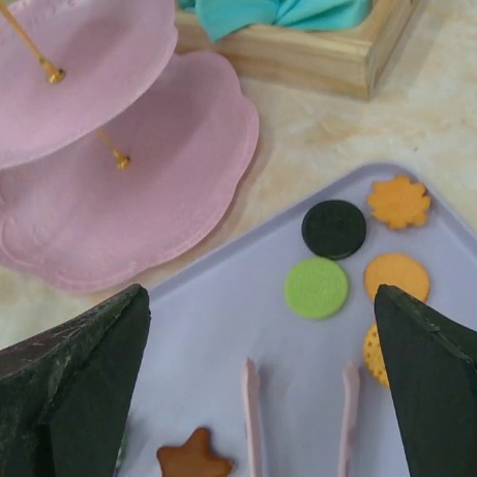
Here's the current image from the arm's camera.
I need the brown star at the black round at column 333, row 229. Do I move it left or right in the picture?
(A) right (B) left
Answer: (A) right
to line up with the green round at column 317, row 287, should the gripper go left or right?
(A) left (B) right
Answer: (B) right
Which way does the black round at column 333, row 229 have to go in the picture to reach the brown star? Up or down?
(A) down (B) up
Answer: (A) down
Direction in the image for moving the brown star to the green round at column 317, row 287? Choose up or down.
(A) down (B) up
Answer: (B) up
